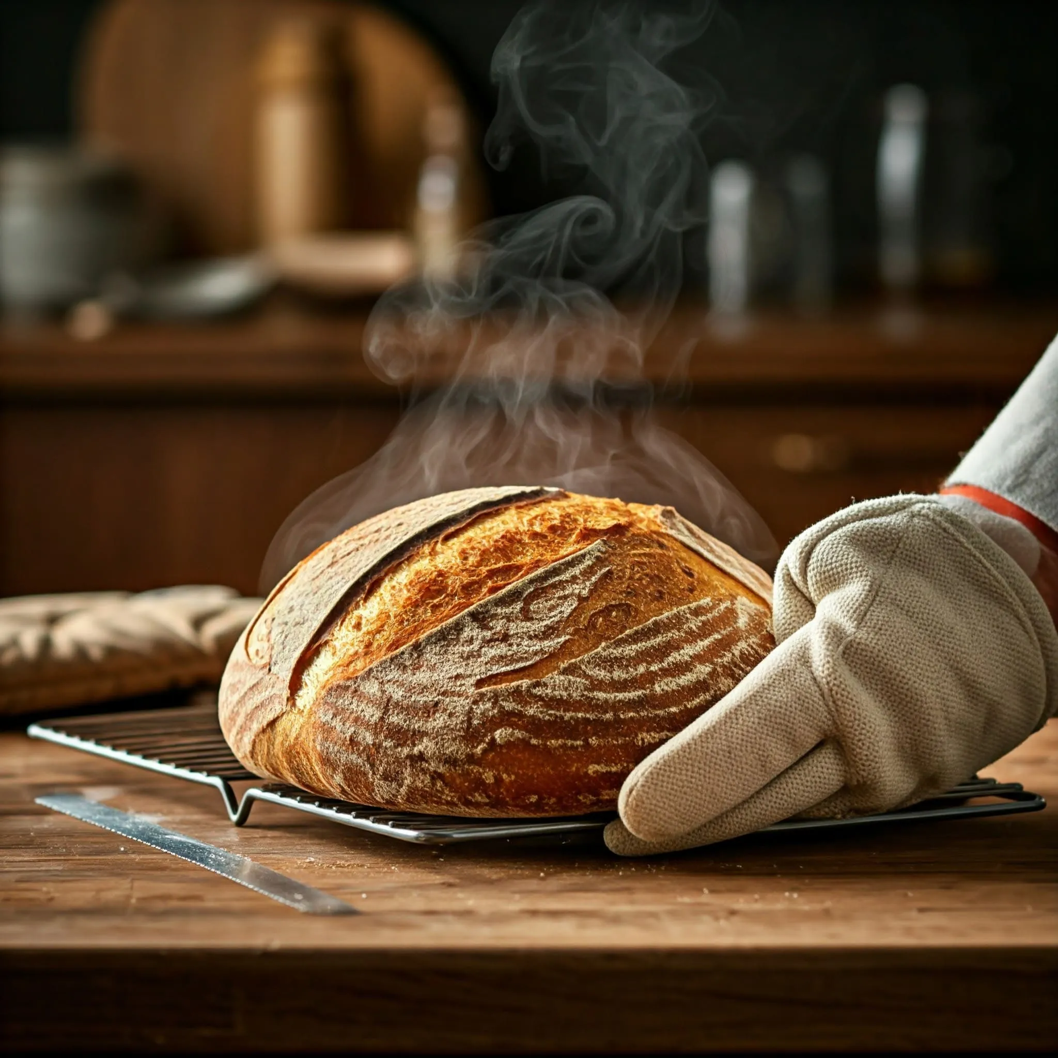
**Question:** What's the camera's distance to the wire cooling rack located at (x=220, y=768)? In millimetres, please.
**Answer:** Around 1031 millimetres

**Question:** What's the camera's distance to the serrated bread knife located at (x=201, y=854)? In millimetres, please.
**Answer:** Around 916 millimetres

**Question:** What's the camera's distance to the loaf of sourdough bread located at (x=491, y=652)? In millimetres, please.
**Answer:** Around 923 millimetres

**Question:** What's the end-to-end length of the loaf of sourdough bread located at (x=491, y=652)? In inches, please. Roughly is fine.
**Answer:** Around 9 inches

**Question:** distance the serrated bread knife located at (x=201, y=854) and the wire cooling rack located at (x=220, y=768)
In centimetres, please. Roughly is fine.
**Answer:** Around 12 centimetres

